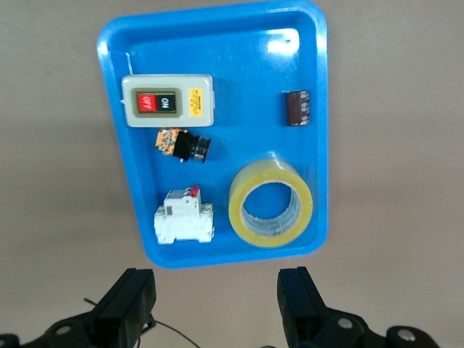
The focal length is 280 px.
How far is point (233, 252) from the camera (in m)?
0.41
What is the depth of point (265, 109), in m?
0.37
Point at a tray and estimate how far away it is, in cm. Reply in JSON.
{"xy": [218, 255], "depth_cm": 41.3}
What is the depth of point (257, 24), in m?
0.33
